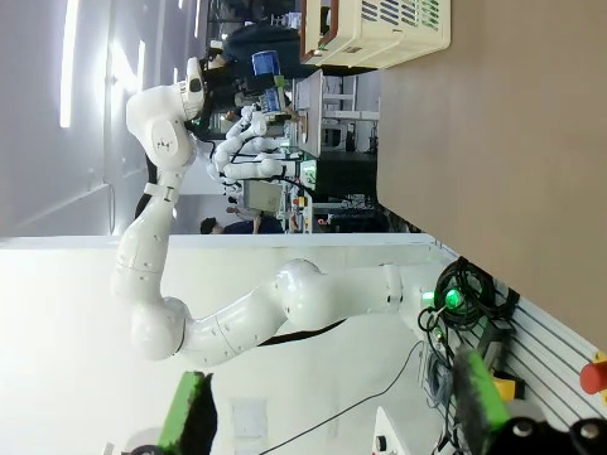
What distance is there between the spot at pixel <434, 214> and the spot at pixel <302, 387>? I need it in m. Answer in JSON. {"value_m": 1.45}
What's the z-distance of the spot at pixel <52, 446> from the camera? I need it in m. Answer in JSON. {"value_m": 1.95}
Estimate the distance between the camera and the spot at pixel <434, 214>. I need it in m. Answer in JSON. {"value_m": 0.80}
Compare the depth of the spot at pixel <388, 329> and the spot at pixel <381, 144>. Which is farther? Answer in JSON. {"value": "spot at pixel <388, 329>"}
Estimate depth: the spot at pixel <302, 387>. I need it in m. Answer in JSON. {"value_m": 2.01}
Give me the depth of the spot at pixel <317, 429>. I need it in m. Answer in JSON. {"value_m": 2.08}
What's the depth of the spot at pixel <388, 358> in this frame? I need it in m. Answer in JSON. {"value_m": 2.03}
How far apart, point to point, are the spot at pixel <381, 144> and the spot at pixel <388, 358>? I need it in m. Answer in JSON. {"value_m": 1.25}
